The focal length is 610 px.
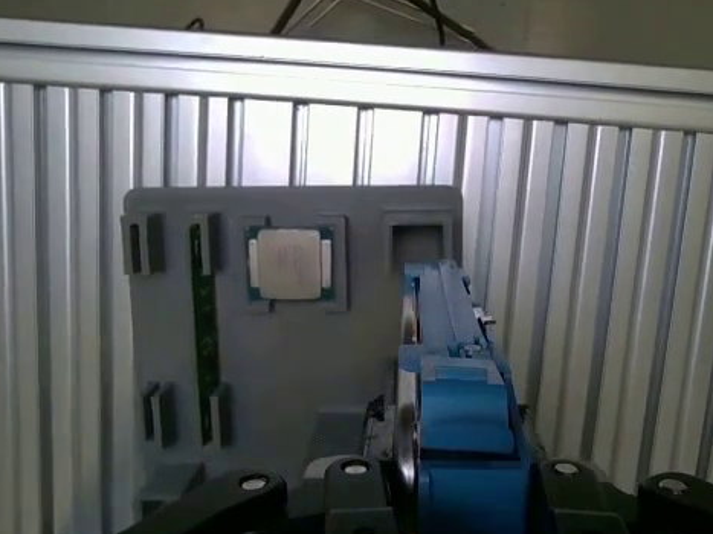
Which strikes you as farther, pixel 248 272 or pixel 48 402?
pixel 48 402

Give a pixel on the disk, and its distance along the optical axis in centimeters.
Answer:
(452,377), 13.0 centimeters

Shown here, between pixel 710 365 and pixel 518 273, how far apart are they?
0.14m

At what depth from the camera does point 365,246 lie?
37.2 centimetres

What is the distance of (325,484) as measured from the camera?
113mm

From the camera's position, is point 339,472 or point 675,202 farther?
point 675,202

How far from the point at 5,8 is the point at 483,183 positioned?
121.1 cm

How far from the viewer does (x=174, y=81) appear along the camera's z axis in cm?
37.1

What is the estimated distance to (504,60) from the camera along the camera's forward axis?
0.36 m

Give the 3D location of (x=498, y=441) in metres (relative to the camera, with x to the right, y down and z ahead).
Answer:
(0.029, 0.036, 0.123)

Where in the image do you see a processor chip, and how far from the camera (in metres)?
(293, 261), 0.365 metres

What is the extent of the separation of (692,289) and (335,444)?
246 mm

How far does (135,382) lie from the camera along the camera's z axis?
0.40 metres

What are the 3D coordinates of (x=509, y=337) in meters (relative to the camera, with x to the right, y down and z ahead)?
(0.097, 0.045, 0.381)

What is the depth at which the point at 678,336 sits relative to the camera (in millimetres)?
381

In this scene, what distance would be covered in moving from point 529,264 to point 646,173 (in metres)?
0.09

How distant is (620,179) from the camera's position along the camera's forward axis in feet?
1.23

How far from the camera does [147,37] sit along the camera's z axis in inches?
14.53

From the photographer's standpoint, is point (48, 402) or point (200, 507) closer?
point (200, 507)
